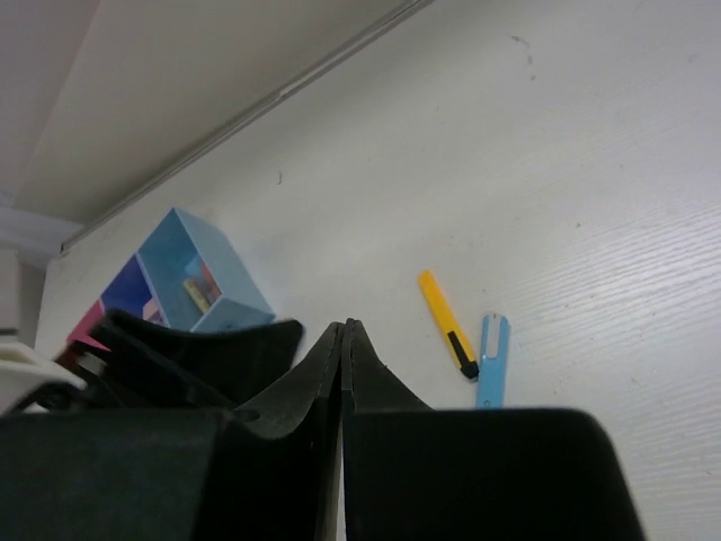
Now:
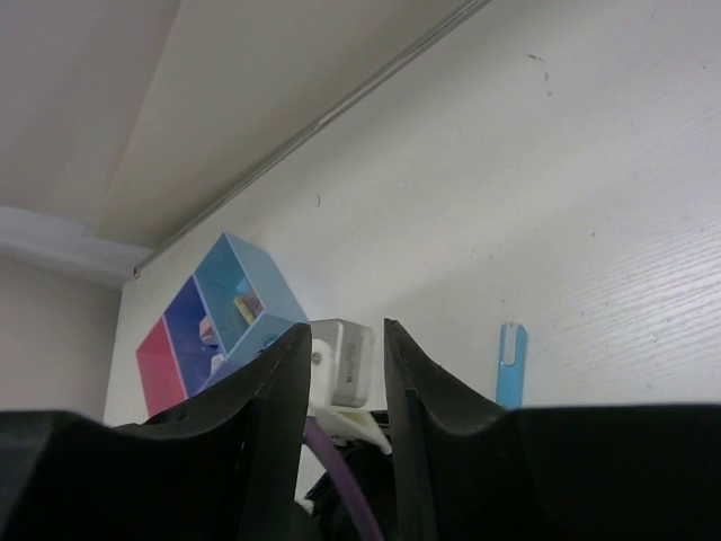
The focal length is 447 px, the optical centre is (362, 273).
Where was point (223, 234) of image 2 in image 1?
[173, 210]
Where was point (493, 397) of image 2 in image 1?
[474, 390]
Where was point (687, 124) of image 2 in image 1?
[673, 118]
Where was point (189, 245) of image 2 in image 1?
[129, 220]
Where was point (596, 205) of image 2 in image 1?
[581, 195]
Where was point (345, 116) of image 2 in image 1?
[310, 88]
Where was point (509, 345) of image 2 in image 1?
[492, 337]
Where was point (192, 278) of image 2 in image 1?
[135, 257]
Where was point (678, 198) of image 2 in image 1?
[664, 192]
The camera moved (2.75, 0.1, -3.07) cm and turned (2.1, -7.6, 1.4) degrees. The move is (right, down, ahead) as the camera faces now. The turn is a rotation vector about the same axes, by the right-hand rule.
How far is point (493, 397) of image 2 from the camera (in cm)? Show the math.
Match in image 1: (474, 390)
Lens distortion: small
Corrected for the turn = (474, 390) rotated by (-2.1, 7.6, -1.4) degrees = (544, 410)
Parallax in x = 544 - 493 = 51 px
Pixels from centre = 544 - 362 = 182 px
Depth = (focal length * move right - pixels from centre * move ahead) / parallax = (447 * 2.75 - 182 * (-3.07)) / 51 = (1229.25 - (-558.74)) / 51 = 1787.99 / 51 = 35.1 cm
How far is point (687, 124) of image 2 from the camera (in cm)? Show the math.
Match in image 1: (673, 118)
Lens distortion: small
Corrected for the turn = (673, 118) rotated by (-2.1, 7.6, -1.4) degrees = (761, 111)
Parallax in x = 761 - 687 = 74 px
Pixels from centre = 761 - 362 = 399 px
Depth = (focal length * move right - pixels from centre * move ahead) / parallax = (447 * 2.75 - 399 * (-3.07)) / 74 = (1229.25 - (-1224.93)) / 74 = 2454.18 / 74 = 33.2 cm
